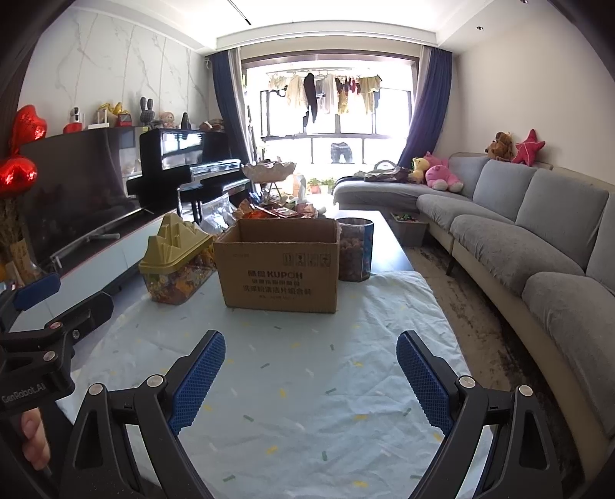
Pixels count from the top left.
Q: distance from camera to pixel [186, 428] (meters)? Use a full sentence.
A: Pixel [186, 428] is at a depth of 0.223 m.
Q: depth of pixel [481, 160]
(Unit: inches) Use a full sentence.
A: Pixel [481, 160] appears at a camera distance of 65.6 in.
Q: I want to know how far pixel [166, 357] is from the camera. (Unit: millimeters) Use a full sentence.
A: Looking through the camera, pixel [166, 357] is about 333 mm away.
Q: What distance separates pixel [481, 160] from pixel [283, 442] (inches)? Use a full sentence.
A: Between pixel [481, 160] and pixel [283, 442], the distance is 98.6 in.
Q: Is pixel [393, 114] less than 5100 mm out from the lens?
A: Yep.
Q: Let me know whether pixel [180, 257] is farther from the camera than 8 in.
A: Yep.
